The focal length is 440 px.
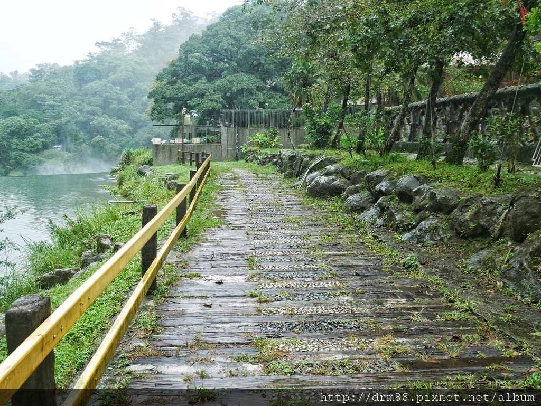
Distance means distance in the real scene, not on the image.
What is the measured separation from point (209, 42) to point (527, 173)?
112 feet

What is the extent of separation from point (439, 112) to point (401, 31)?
419 cm

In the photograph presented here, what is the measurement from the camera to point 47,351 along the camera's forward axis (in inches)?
74.0

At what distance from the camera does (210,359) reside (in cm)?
328

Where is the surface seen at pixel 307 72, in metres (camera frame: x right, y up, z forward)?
(1.85, 6.58, 22.09)

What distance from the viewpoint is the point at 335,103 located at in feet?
60.4

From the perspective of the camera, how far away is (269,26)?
15.1 metres

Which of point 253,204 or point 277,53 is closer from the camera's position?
point 253,204

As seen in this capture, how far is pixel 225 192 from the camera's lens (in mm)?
12133

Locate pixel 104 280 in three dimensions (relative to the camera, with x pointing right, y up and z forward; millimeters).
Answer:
(-1049, -487, 2768)

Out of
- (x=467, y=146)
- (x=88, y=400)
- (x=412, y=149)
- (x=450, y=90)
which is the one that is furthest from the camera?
(x=450, y=90)

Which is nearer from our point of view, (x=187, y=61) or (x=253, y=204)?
(x=253, y=204)

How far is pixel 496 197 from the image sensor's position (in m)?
5.61

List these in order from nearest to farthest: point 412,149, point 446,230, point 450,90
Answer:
1. point 446,230
2. point 412,149
3. point 450,90

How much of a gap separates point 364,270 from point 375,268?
17 centimetres

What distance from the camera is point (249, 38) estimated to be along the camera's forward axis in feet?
120

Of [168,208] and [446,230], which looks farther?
[446,230]

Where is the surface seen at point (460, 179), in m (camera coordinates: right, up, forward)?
(2.95, 0.36, 6.79)

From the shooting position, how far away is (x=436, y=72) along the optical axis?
926cm

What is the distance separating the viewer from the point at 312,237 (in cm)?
713

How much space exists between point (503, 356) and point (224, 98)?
35.1 meters

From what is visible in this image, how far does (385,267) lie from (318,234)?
196cm

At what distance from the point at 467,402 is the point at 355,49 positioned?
7.61 meters
